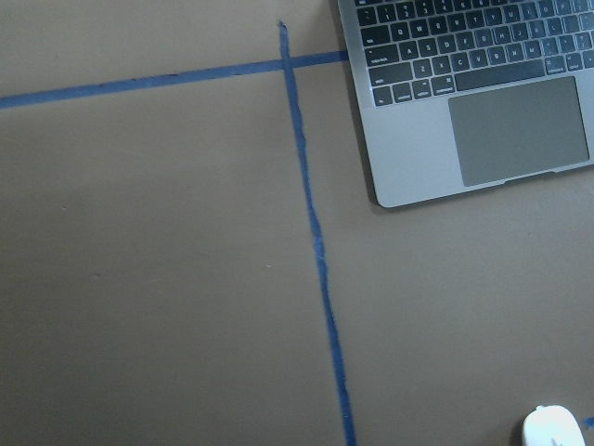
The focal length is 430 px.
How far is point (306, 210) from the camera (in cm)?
39.5
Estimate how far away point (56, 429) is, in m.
0.369
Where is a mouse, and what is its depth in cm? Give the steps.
Location: (551, 426)
Endpoints: (523, 425), (578, 425)
Size in pixels = 578 − 523 = 55 px
Actual size ≈ 5.3 cm
Depth = focal length × actual size ÷ size in pixels = 430 × 5.3 ÷ 55 = 41.4 cm
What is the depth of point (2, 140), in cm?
36.4
